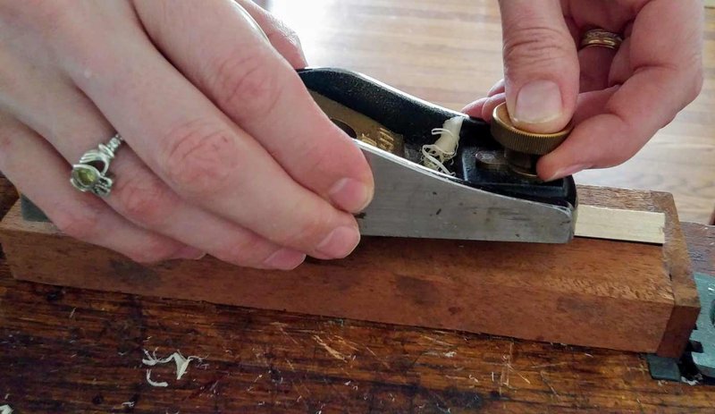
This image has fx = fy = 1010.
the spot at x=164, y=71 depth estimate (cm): 27.8
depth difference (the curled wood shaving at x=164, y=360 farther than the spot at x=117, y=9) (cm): 5.1
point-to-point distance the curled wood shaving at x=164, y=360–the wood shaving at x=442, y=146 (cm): 12.0
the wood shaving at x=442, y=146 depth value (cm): 35.6
